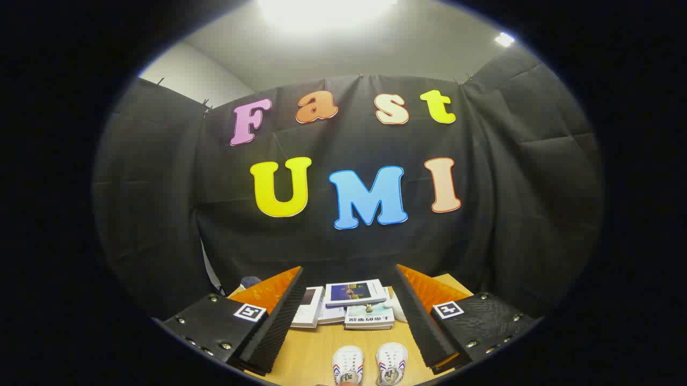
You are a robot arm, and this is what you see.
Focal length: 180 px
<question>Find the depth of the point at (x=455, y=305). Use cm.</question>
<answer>6.5cm.</answer>
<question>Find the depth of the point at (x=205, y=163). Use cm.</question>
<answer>91.3cm.</answer>
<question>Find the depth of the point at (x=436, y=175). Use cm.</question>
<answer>82.9cm.</answer>
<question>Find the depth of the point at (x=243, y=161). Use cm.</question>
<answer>89.6cm.</answer>
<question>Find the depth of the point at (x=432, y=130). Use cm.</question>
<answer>84.5cm.</answer>
